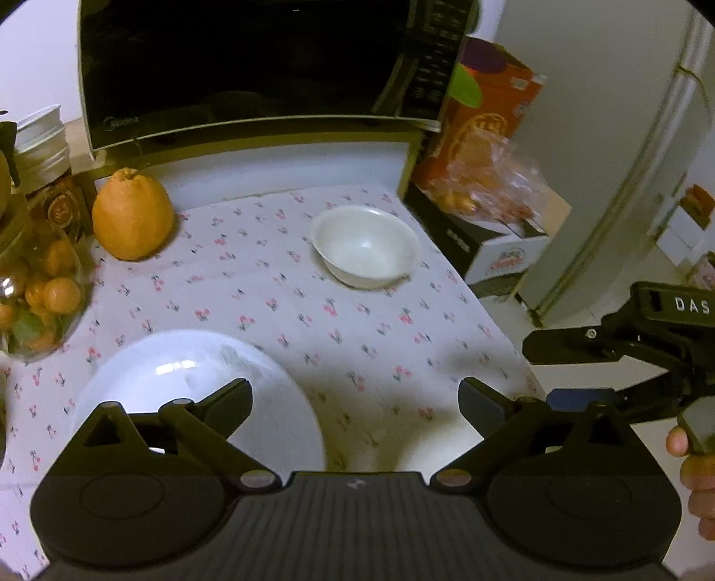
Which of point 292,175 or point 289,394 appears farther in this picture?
point 292,175

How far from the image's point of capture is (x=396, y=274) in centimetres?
33.1

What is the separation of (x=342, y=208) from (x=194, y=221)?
0.583 feet

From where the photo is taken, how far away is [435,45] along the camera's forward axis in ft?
0.991

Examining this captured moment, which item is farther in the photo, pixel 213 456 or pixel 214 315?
pixel 214 315

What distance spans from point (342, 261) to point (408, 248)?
7.1 cm

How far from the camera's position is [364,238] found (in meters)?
0.365

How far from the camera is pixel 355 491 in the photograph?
5.5 centimetres

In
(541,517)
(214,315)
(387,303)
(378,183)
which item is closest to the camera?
(541,517)

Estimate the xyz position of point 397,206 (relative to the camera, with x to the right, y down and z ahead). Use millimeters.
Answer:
(59, -131, 438)

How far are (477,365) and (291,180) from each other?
33.5cm

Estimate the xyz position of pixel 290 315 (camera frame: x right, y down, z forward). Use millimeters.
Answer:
(-58, 12, 296)

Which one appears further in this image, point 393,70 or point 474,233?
point 474,233

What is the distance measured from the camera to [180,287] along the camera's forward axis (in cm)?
29.2

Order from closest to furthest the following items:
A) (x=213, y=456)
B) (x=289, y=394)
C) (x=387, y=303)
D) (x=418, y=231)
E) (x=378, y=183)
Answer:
(x=213, y=456) < (x=289, y=394) < (x=387, y=303) < (x=418, y=231) < (x=378, y=183)

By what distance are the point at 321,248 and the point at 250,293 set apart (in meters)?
0.084

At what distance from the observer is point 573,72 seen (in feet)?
1.491

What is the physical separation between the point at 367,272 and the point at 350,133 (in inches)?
8.30

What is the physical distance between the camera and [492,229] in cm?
60.7

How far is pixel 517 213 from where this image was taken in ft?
1.986

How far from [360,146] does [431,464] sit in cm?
41.0

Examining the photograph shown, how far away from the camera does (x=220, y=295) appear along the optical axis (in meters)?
0.296

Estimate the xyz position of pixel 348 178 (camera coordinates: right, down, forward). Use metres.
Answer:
(-0.009, -0.186, 0.475)
